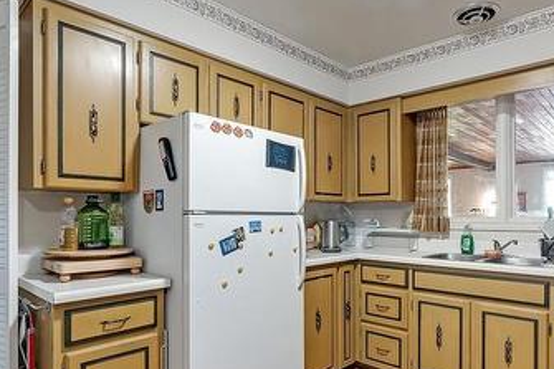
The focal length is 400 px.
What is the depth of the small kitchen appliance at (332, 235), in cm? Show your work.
Edge pixels: (334, 219), (334, 252)
Real size ≈ 26.1 cm
Apparent size = 252 - 219 = 33 px
Distance from the camera = focal length · real size / apparent size = 400 · 26.1 / 33 = 316.4 cm
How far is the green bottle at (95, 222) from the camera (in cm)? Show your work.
Edge pixels: (91, 194), (94, 249)
Real size ≈ 26.6 cm
Apparent size = √((94 - 91)² + (249 - 194)²) = 55 px
Distance from the camera = focal length · real size / apparent size = 400 · 26.6 / 55 = 193.5 cm
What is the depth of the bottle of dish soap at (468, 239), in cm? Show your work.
Edge pixels: (466, 224), (468, 255)
Real size ≈ 22.0 cm
Apparent size = √((468 - 466)² + (255 - 224)²) = 31 px
Distance from the camera = focal length · real size / apparent size = 400 · 22.0 / 31 = 283.9 cm
